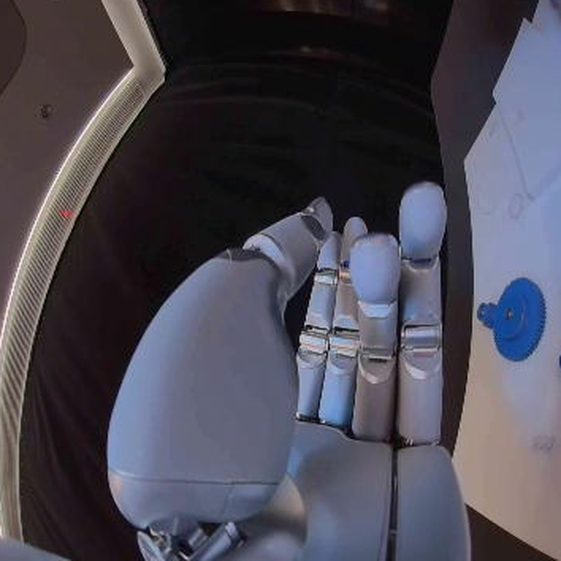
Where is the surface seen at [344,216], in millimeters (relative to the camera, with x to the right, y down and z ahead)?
(191, -155, 618)

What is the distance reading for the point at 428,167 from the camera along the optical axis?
24.35 inches

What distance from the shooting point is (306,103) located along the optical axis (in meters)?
0.812

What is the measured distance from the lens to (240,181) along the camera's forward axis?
0.739 meters

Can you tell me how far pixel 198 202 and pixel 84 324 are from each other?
0.683 m

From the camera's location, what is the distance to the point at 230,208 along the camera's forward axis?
27.93 inches

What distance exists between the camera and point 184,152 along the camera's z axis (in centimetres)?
87.5

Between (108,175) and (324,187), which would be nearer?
(324,187)

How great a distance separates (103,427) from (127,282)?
0.461 metres

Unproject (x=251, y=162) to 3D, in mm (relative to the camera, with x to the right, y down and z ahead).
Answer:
(-108, -355, 758)

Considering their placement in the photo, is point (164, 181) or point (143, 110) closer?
point (164, 181)

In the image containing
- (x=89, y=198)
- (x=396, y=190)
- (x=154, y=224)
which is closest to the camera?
(x=396, y=190)

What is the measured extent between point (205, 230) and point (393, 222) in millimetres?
605

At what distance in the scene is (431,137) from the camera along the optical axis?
0.660 metres

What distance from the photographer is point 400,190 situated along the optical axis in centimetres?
61.1

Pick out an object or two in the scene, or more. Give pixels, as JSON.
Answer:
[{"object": "gear", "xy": [519, 319]}]

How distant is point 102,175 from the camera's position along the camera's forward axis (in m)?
1.064

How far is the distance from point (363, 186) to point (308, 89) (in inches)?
20.73
